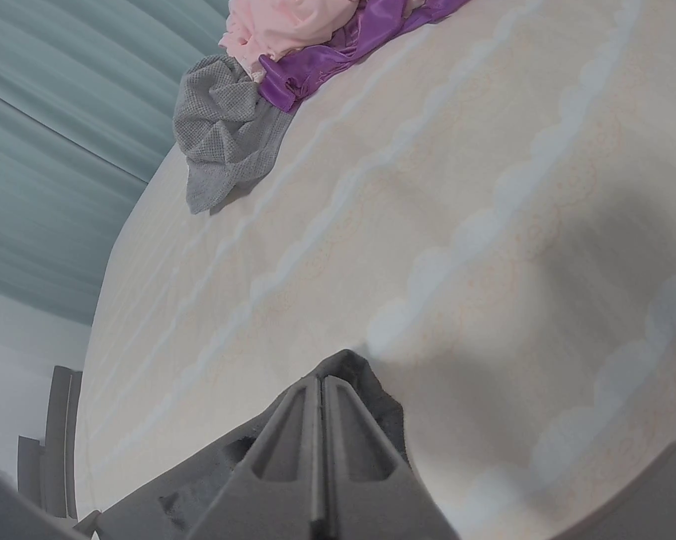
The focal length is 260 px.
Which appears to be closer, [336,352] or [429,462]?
[429,462]

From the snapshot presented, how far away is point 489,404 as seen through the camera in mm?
79

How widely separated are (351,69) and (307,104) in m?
0.058

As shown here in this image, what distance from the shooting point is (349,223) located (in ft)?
0.480

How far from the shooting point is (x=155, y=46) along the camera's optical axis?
75.8cm

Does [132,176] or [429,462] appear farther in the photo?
[132,176]

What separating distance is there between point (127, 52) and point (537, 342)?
1.600 m

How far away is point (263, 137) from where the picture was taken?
23.7 centimetres

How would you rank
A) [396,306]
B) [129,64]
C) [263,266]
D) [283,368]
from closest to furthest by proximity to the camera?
1. [396,306]
2. [283,368]
3. [263,266]
4. [129,64]

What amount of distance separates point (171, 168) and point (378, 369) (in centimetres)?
81.4

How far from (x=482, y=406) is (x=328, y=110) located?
23.7 cm

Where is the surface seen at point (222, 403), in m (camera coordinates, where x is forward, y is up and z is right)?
(0.158, -0.094, -0.078)

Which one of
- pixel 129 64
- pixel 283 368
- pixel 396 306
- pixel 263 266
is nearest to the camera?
pixel 396 306

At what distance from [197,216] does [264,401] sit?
0.898 ft

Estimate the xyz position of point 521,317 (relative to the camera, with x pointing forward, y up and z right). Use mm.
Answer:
(83, -18, 66)

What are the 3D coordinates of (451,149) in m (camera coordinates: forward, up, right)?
(0.122, 0.062, 0.061)

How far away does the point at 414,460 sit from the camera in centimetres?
8.6

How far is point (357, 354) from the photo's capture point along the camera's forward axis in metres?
0.116

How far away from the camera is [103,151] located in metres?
0.964

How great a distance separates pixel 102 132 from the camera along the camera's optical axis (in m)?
0.901

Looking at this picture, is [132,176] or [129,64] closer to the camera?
[129,64]

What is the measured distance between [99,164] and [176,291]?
1471 millimetres

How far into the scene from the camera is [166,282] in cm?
30.0
